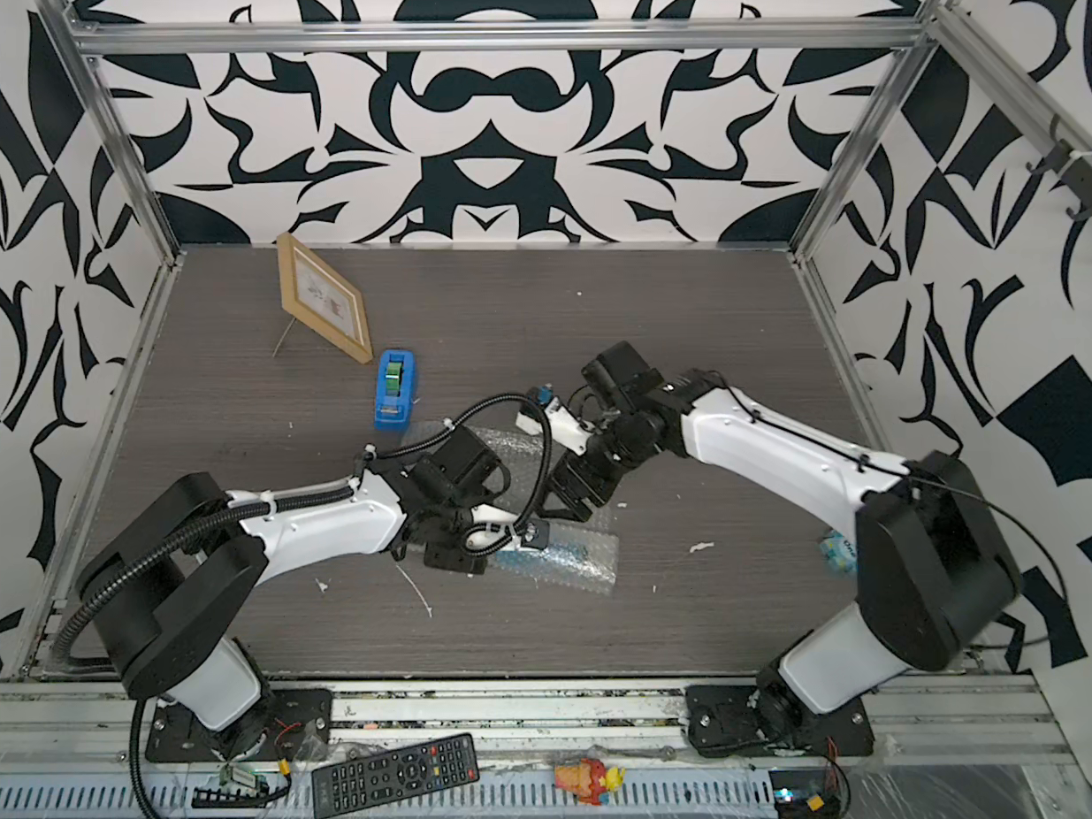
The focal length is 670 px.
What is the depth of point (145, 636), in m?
0.44
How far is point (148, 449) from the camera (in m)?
0.98
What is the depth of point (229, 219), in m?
1.22
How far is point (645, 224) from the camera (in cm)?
123.1
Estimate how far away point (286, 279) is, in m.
0.95
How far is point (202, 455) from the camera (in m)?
0.97
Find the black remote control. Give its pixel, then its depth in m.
(418, 768), 0.717 m
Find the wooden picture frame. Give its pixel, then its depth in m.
(316, 294), 1.022 m
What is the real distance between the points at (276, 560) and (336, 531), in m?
0.07
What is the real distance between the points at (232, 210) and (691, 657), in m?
0.99
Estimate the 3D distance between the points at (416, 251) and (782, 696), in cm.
87.2
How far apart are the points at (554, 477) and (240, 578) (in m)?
0.41
